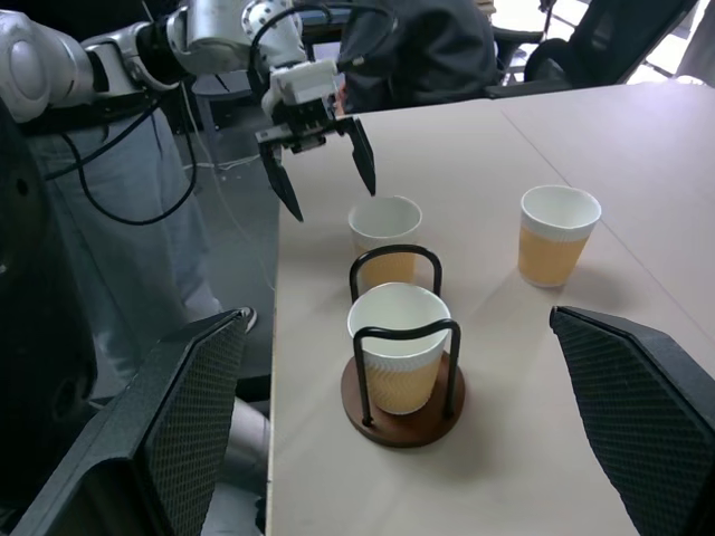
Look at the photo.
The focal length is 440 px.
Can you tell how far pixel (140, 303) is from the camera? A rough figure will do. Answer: 86 cm.
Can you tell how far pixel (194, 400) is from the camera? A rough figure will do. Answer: 7 cm.
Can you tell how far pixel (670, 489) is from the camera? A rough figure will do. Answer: 7 cm.
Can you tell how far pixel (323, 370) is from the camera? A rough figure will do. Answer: 40 cm.
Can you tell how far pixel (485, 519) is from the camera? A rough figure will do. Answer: 30 cm.
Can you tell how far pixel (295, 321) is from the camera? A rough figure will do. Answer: 45 cm.
